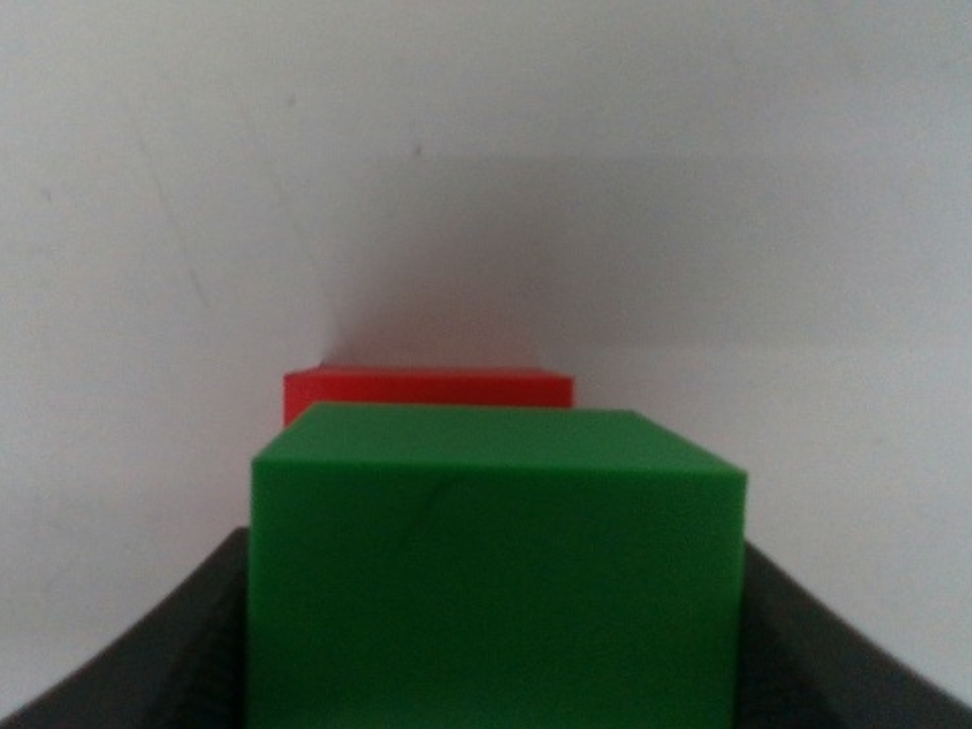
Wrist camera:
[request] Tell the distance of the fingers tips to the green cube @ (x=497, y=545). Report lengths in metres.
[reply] about 0.021 metres
